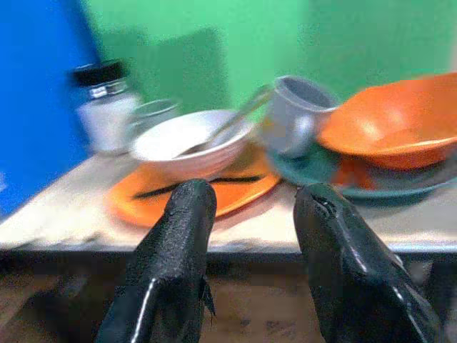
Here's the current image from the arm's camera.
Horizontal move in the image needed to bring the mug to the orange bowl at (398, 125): right.
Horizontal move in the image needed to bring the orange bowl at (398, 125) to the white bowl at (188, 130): left.
